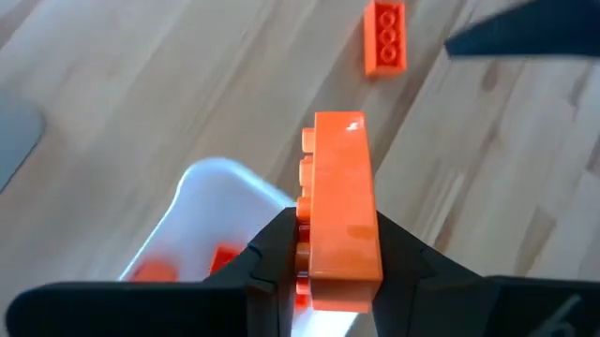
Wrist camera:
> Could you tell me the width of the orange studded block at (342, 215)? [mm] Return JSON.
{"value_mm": 23}
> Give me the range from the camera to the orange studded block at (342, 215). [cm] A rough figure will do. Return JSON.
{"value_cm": 8}
